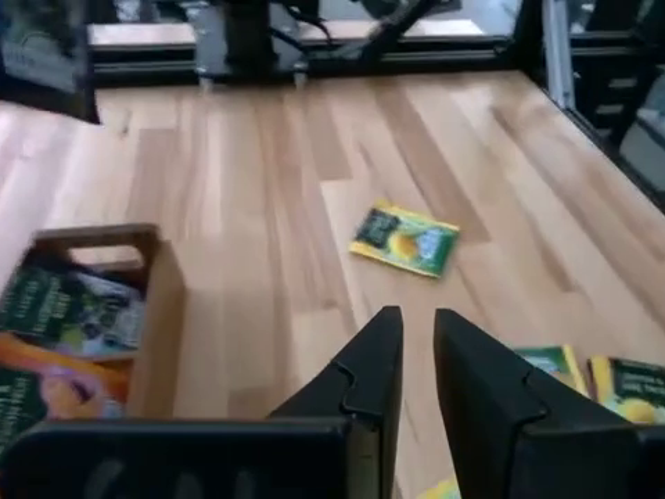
Along where the gripper points, the separation between its tips and the green packet at x=402, y=237 is 25.7 cm.
